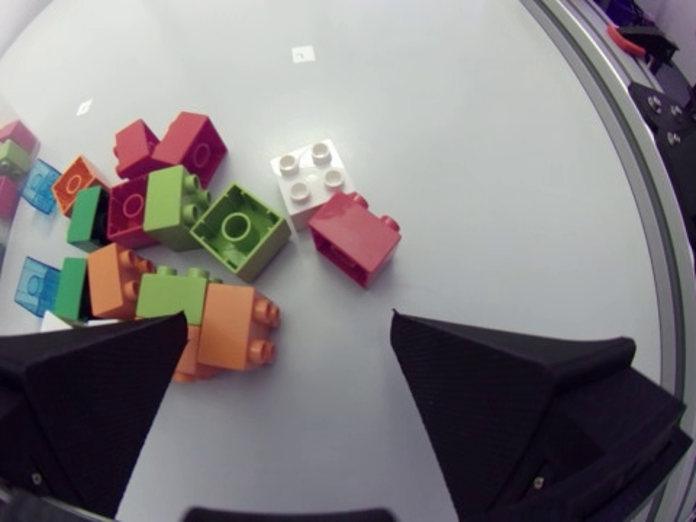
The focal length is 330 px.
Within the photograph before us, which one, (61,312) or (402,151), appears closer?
(61,312)

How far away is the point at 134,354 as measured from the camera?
6.9cm

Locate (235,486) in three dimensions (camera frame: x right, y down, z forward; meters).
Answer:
(-0.047, 0.108, 0.123)

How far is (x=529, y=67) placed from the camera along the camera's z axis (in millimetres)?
191

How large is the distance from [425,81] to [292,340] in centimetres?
17.1

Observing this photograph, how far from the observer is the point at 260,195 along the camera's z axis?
163 millimetres

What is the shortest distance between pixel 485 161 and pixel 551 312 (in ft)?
0.289

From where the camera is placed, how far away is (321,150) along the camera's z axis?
147 mm

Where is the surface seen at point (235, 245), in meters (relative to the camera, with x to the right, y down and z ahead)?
(-0.049, -0.006, 0.138)

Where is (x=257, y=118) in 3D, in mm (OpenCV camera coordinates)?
(-52, -85, 177)

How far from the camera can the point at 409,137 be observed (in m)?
0.172

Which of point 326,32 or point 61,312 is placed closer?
point 61,312

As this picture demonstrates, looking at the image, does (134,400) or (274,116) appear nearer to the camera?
(134,400)

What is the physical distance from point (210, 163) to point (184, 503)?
18.5 cm

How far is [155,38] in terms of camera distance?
0.212m

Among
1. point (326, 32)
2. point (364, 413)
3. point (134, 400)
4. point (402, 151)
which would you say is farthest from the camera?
point (326, 32)

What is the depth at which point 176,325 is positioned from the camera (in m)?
0.098

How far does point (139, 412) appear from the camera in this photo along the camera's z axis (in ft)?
0.229

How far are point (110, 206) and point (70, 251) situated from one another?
0.061 m

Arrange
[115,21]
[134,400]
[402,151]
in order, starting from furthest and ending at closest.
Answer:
[115,21] > [402,151] > [134,400]

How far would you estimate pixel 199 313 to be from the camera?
115 mm

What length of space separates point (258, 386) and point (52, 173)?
196 mm

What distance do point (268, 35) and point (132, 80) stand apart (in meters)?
0.120
